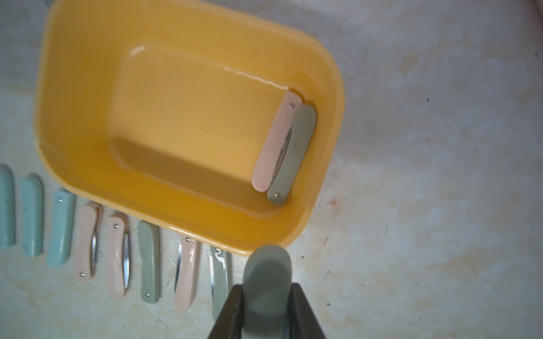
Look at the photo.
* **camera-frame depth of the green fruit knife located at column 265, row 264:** 8 centimeters.
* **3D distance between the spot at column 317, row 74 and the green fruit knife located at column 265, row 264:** 14 centimeters.
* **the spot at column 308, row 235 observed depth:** 21 centimeters.
